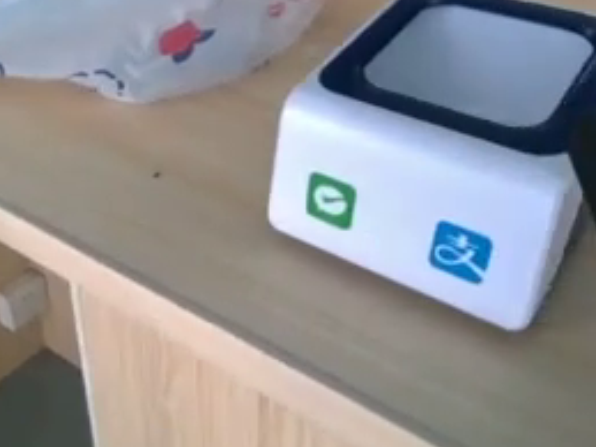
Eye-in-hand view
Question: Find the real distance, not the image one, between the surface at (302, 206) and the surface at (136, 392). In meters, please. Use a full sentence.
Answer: A string stretched from the surface at (302, 206) to the surface at (136, 392) would measure 0.108 m.

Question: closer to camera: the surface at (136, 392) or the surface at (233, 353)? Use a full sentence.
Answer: Of the surface at (233, 353) and the surface at (136, 392), the one nearer the lens is the surface at (233, 353).

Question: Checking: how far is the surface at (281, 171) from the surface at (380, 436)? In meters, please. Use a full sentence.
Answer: The 3D distance between the surface at (281, 171) and the surface at (380, 436) comes to 0.087 m.

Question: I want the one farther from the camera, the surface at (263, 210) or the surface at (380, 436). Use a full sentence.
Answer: Comparing the surface at (380, 436) and the surface at (263, 210), the more distant object is the surface at (263, 210).

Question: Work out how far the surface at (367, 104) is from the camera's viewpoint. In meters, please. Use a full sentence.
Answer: In this image, the depth of the surface at (367, 104) is roughly 0.237 m.

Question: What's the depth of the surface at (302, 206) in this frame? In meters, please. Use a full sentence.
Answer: The surface at (302, 206) sits 0.251 m from the camera.

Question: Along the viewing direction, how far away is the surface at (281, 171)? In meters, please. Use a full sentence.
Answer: The surface at (281, 171) has a depth from the camera of 0.251 m.

